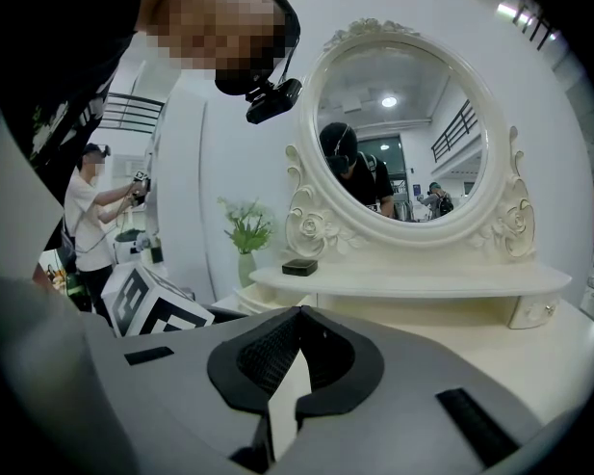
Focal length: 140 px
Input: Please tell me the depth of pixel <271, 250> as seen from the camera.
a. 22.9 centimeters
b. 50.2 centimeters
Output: b.
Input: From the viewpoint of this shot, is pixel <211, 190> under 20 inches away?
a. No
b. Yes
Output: a.
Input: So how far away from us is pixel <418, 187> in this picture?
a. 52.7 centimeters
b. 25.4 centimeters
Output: b.
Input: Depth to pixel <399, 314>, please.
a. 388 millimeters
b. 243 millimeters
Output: b.
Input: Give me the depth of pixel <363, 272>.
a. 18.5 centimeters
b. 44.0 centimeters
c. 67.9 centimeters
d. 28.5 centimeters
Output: d.
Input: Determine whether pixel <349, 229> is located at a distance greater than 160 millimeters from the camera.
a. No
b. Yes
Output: b.
